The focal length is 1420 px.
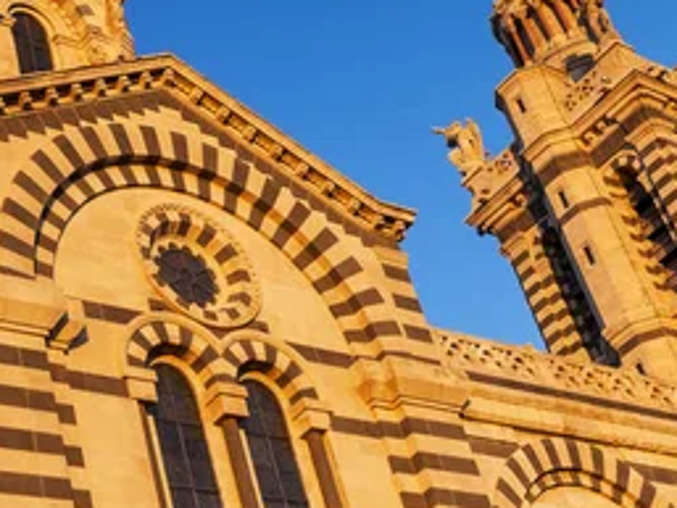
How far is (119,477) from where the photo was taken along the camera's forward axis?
1719cm

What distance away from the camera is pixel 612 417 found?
81.7 ft

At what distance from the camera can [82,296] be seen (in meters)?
18.6

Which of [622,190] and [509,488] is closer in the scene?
[509,488]

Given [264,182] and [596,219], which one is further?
[596,219]

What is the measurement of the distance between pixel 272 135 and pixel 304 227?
61.3 inches

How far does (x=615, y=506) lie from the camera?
24222 mm

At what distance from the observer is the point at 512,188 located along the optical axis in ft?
139

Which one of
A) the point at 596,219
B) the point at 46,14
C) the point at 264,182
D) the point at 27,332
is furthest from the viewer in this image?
the point at 596,219

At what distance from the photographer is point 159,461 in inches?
706

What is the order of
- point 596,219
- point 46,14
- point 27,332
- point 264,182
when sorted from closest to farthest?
point 27,332, point 264,182, point 46,14, point 596,219

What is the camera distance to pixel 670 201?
3709 cm

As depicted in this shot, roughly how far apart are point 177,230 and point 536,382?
275 inches

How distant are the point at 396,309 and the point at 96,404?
608cm

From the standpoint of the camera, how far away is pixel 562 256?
4166cm

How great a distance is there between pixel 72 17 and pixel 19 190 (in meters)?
10.7

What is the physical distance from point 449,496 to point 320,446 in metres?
2.07

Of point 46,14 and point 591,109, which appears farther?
point 591,109

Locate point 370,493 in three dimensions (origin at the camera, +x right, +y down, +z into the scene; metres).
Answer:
(0.44, 3.33, 19.89)

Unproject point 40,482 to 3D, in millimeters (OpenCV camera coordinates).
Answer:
(-3343, 2572, 15929)

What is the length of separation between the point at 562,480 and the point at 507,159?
20401 mm

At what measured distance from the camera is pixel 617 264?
124 ft

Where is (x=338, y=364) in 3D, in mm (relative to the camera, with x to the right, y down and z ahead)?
(-3, 1633, 21060)
